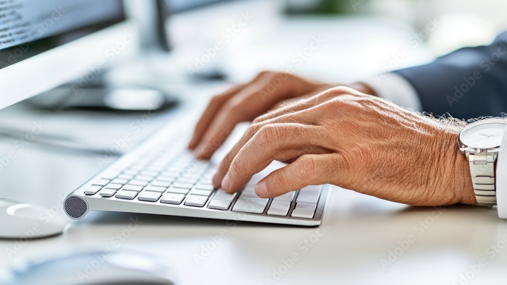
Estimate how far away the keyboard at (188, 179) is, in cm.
50.2
